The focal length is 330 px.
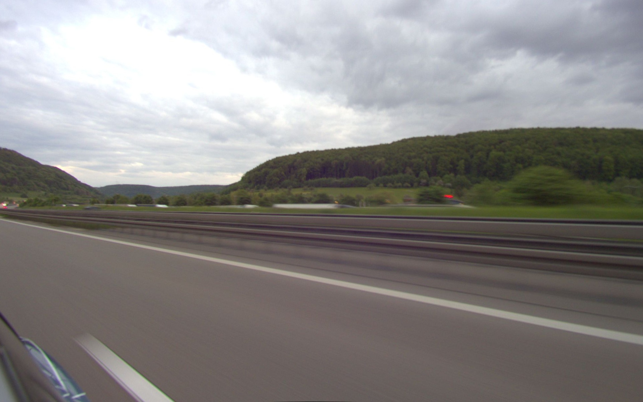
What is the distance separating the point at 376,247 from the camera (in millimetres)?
7148

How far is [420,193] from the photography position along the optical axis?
7639 cm

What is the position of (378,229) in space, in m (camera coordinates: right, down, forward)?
(1.86, 0.86, 10.00)

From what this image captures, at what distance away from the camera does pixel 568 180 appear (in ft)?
146

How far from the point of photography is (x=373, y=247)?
7.15 m

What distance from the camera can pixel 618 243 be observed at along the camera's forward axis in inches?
254

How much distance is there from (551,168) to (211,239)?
48.5 metres

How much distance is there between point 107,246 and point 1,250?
3336mm

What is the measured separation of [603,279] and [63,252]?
13886 millimetres

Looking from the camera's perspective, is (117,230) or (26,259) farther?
(117,230)

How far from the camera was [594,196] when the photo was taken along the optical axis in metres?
45.4

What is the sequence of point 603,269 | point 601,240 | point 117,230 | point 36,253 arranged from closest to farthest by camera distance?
point 603,269, point 601,240, point 36,253, point 117,230

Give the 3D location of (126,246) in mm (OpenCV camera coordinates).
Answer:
(-6685, 1605, 11773)

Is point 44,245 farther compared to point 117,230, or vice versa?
point 117,230

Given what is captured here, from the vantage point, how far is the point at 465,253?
5.96 meters

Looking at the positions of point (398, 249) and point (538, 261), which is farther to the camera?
point (398, 249)

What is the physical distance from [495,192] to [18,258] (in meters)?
76.8

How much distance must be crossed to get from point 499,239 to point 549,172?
4579 centimetres

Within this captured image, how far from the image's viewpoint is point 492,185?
70013mm

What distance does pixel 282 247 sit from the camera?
11163mm

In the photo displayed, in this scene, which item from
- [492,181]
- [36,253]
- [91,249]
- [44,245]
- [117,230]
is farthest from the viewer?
[492,181]

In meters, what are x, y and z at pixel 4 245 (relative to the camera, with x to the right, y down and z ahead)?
(-11.58, 1.65, 12.39)

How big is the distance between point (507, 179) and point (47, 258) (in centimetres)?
5573
